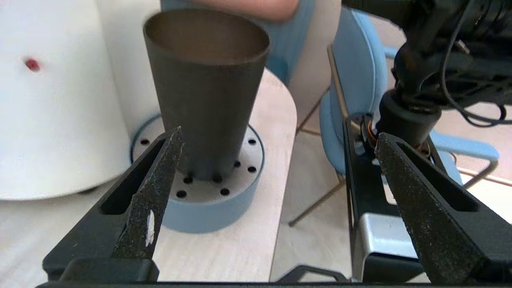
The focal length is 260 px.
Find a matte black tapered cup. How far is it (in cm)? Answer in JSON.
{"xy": [207, 45], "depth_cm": 19.5}
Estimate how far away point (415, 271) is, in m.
0.298
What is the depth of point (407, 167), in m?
0.099
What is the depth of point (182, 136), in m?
0.182
